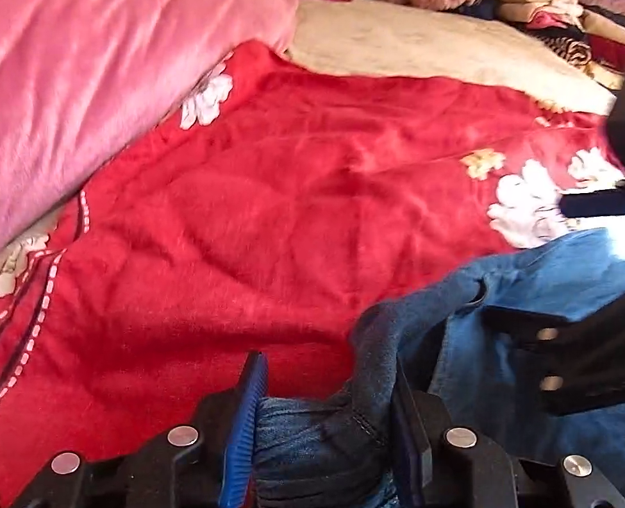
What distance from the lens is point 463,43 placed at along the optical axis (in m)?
0.849

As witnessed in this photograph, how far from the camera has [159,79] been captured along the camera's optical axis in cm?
32.9

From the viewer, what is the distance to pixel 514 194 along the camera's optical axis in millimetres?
280

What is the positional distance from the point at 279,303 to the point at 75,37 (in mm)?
277

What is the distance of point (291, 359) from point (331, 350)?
20 millimetres

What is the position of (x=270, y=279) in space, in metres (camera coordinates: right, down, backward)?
(-0.022, 0.013, -0.210)

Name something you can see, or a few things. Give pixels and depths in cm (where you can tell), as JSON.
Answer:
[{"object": "pants", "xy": [609, 469]}, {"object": "red blanket", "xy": [288, 219], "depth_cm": 23.5}]

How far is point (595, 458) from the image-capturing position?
0.132 m

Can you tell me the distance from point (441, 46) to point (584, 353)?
33.41 inches

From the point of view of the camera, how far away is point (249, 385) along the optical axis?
101 mm

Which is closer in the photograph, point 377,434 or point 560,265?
point 377,434

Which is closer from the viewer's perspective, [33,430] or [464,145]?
[33,430]

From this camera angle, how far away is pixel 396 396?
9.4cm

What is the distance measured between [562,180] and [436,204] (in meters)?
0.168

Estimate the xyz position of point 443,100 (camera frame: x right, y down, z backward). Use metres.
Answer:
(0.145, -0.173, -0.401)

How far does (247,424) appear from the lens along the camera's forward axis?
3.47 inches

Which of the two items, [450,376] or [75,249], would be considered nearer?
[450,376]

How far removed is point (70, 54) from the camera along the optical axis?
24.4 cm
